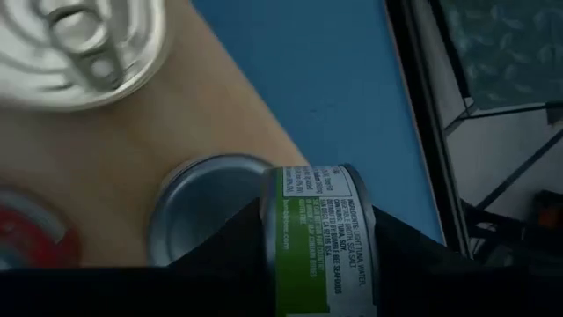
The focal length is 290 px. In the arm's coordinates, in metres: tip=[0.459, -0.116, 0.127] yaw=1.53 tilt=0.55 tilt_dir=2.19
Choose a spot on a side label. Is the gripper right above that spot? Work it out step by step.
Side label: pixel (318, 211)
Spot straight below the gripper: (242, 184)
Error right in the image ~ -0.011 m (measured in the arm's xy plane; from this camera angle, the point appears right of the landing spot)
Error up in the image ~ 0.005 m (measured in the arm's xy plane; from this camera angle, the point appears below the landing spot)
Image right, in the arm's axes = (cos(yaw), sin(yaw)) = (cos(1.53), sin(1.53)) = (0.041, 0.999)
Image up, in the arm's axes = (-sin(yaw), cos(yaw)) = (-0.999, 0.041)
Move = error right * image right + error up * image up = -0.011 * (0.041, 0.999) + 0.005 * (-0.999, 0.041) = (-0.005, -0.011) m
New position = tip + move = (0.459, -0.116) + (-0.005, -0.011) = (0.454, -0.127) m
Distance to move = sqrt((-0.005)**2 + (-0.011)**2) = 0.012 m
Lined up (within 0.02 m)? 0.012 < 0.02, so yes
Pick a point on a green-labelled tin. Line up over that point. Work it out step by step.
Green-labelled tin: pixel (318, 233)
Spot straight below the gripper: (242, 184)
Error right in the image ~ -0.014 m (measured in the arm's xy plane; from this camera angle, the point appears right of the landing spot)
Error up in the image ~ -0.001 m
Image right, in the arm's axes = (cos(yaw), sin(yaw)) = (cos(1.53), sin(1.53)) = (0.041, 0.999)
Image up, in the arm's axes = (-sin(yaw), cos(yaw)) = (-0.999, 0.041)
Move = error right * image right + error up * image up = -0.014 * (0.041, 0.999) + (-0.001) * (-0.999, 0.041) = (0.000, -0.014) m
New position = tip + move = (0.459, -0.116) + (0.000, -0.014) = (0.459, -0.130) m
Distance to move = sqrt(0.000**2 + (-0.014)**2) = 0.014 m
Lined up before the move (within 0.02 m)? 0.014 < 0.02, so yes
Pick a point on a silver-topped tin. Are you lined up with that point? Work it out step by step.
Silver-topped tin: pixel (207, 207)
Spot straight below the gripper: (242, 184)
Error right in the image ~ -0.030 m
Error up in the image ~ -0.004 m
Image right, in the arm's axes = (cos(yaw), sin(yaw)) = (cos(1.53), sin(1.53)) = (0.041, 0.999)
Image up, in the arm's axes = (-sin(yaw), cos(yaw)) = (-0.999, 0.041)
Move = error right * image right + error up * image up = -0.030 * (0.041, 0.999) + (-0.004) * (-0.999, 0.041) = (0.003, -0.030) m
New position = tip + move = (0.459, -0.116) + (0.003, -0.030) = (0.462, -0.146) m
Distance to move = sqrt(0.003**2 + (-0.030)**2) = 0.030 m
Lined up (within 0.02 m)? 0.030 >= 0.02, so no
